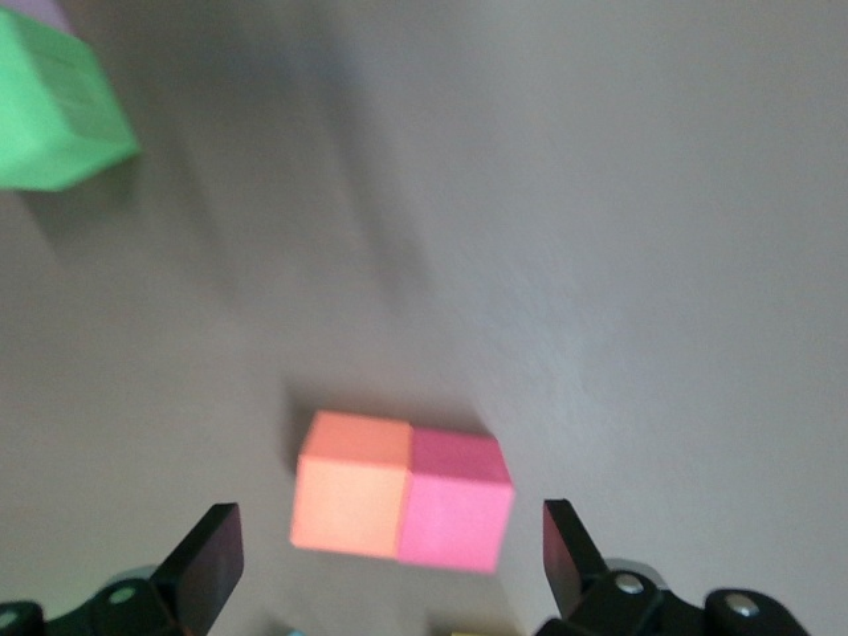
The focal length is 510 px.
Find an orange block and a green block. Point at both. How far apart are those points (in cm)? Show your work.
Orange block: pixel (350, 484), depth ≈ 28.9 cm
Green block: pixel (56, 105), depth ≈ 24.1 cm
Offset in the image plane ≈ 23.6 cm
Depth offset = 28.9 − 24.1 = 4.8 cm
Total distance = √(offset in the image plane² + depth offset²) = √(23.6² + 4.8²) = 24.1 cm
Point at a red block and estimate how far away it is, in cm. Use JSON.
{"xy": [453, 501], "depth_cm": 29.4}
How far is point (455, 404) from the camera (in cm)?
34.2
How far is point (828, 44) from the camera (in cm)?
29.3
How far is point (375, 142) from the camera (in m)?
0.300
